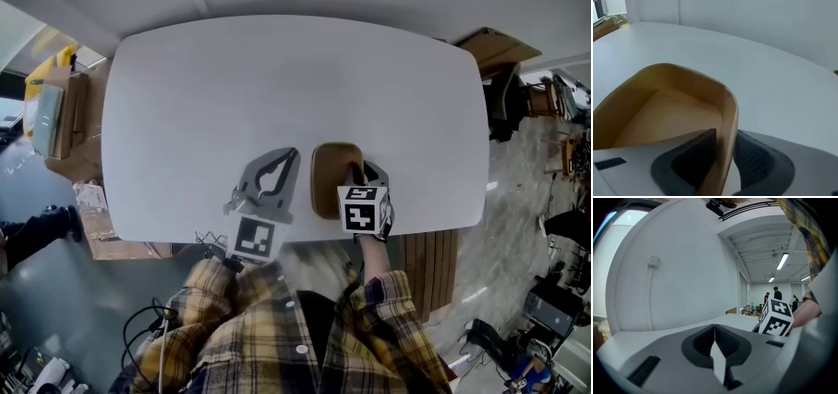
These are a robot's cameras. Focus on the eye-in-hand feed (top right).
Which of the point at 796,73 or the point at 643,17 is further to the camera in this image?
the point at 643,17

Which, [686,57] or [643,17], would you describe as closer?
[686,57]

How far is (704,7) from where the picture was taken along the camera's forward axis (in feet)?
1.260

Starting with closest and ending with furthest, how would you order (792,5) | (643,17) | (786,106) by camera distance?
(786,106) → (792,5) → (643,17)

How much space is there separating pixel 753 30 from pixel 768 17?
95 mm

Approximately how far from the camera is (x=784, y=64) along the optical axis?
324 millimetres

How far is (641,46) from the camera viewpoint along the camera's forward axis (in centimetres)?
31.3

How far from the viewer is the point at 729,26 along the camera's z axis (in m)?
0.432

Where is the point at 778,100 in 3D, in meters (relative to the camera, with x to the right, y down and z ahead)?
(0.155, 0.010, 0.234)

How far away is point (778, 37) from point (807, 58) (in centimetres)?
23.3

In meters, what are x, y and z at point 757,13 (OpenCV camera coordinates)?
(0.188, -0.379, 0.349)

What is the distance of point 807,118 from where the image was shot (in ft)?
0.682

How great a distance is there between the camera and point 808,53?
1.343 feet

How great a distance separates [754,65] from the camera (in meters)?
0.302

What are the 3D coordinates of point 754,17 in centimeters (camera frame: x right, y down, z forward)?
(17.8, -36.7, 36.7)

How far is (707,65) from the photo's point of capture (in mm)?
281

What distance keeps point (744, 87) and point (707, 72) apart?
10.4 centimetres

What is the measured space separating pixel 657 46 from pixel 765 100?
38.2 cm

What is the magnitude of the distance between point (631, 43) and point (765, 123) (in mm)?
517

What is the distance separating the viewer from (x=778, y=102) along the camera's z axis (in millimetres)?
230

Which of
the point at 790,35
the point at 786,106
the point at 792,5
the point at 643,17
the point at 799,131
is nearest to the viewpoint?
the point at 799,131

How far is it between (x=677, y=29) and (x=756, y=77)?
42.4 cm
